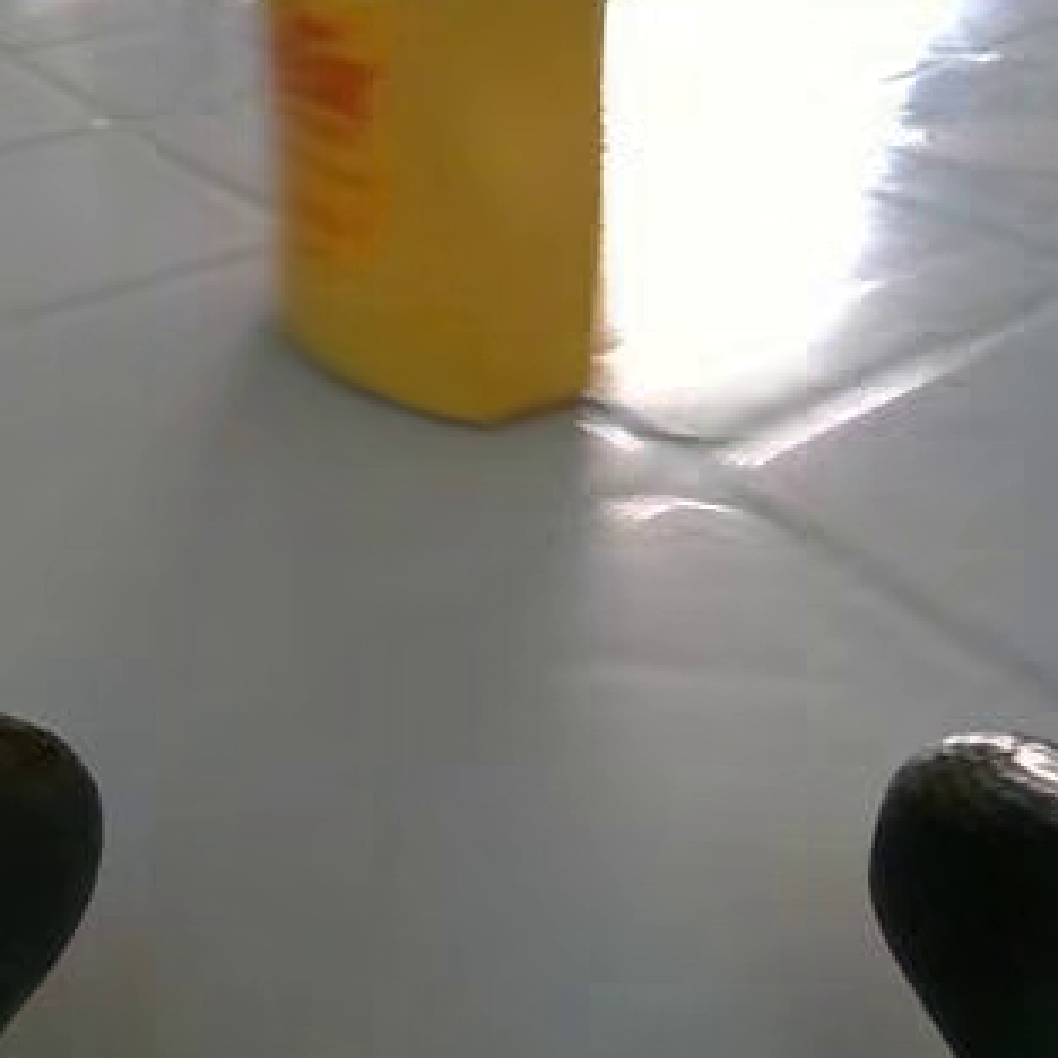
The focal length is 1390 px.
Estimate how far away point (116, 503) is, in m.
0.19
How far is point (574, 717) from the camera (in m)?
0.15
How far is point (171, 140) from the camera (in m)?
0.32
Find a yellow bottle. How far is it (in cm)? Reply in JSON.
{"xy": [442, 133], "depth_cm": 17.8}
